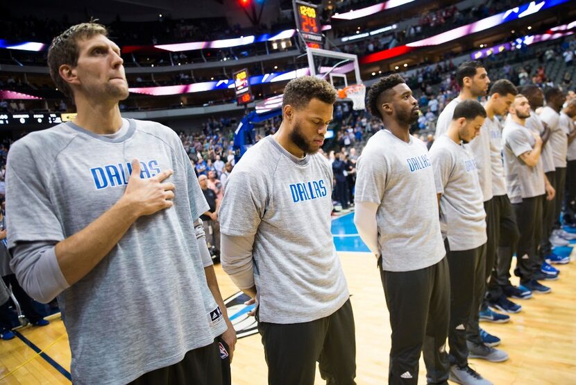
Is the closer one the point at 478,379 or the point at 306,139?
the point at 306,139

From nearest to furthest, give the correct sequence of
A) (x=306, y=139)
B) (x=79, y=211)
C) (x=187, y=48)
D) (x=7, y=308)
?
1. (x=79, y=211)
2. (x=306, y=139)
3. (x=7, y=308)
4. (x=187, y=48)

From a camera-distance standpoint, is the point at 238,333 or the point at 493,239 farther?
the point at 238,333

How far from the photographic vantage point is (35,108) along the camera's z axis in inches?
975

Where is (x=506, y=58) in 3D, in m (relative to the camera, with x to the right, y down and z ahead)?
(13.11, -8.04, 22.03)

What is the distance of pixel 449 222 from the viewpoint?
2.67 m

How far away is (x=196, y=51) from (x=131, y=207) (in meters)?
36.8

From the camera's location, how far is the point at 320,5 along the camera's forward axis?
29797mm

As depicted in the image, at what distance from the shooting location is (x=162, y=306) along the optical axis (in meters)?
1.24

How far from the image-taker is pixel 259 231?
5.90 feet

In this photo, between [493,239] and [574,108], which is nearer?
[493,239]

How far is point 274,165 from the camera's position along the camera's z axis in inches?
70.7

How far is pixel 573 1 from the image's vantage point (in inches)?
912

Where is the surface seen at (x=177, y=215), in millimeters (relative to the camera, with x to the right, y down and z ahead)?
(-426, 87, 1415)

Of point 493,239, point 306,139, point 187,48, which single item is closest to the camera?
point 306,139

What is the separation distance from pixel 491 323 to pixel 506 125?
2.05m

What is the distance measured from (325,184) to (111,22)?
36073mm

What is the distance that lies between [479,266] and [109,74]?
272 centimetres

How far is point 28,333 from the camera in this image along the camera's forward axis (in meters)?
5.00

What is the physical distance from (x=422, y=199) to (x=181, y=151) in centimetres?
144

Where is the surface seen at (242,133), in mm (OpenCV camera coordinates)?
(-1258, -1642, 10180)

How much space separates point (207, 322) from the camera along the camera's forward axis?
137 centimetres

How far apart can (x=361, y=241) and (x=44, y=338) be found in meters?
5.31
